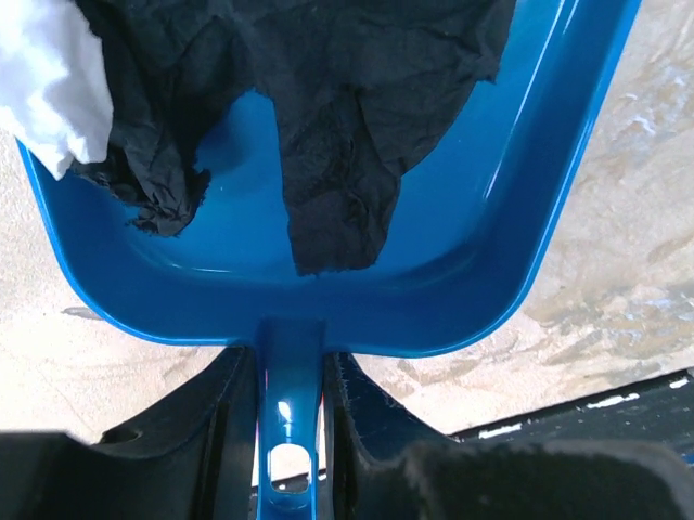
- the point at (x=657, y=372) observed depth: 18.4 cm
- the point at (x=23, y=353) or the point at (x=512, y=29) farther away: The point at (x=23, y=353)
- depth of the point at (x=537, y=265): 11.3 cm
- the point at (x=170, y=449) camera depth: 5.9 cm
- the point at (x=3, y=338) distance from lens: 16.5 cm
- true distance the point at (x=537, y=265) to the point at (x=657, y=372): 11.0 cm
- the point at (x=244, y=218) observed depth: 13.1 cm
